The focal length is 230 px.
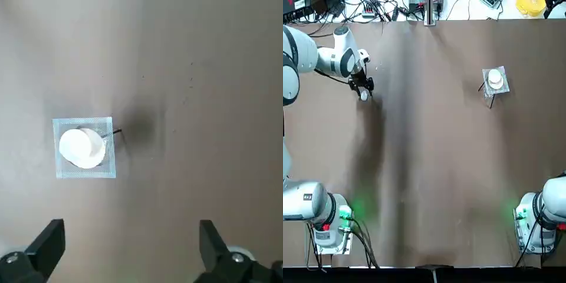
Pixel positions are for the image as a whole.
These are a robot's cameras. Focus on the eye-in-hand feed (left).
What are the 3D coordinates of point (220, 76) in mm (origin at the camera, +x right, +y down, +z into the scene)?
(193, -159, 553)

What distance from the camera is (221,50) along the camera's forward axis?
0.545 meters

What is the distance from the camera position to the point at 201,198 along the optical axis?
0.595 metres

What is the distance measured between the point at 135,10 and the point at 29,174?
0.508 m

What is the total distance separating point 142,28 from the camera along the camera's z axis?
557 millimetres

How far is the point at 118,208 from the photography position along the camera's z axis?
62.0cm

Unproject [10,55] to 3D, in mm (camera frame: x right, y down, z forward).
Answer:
(-339, -223, 596)

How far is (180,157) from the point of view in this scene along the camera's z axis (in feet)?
1.927

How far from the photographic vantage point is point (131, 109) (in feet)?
1.915

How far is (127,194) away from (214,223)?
244 mm

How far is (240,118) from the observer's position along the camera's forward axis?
56.0 centimetres

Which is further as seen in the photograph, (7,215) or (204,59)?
(7,215)

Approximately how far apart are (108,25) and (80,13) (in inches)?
3.01

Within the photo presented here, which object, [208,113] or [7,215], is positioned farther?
[7,215]

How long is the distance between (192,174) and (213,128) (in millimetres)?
131

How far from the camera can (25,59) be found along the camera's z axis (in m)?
0.594
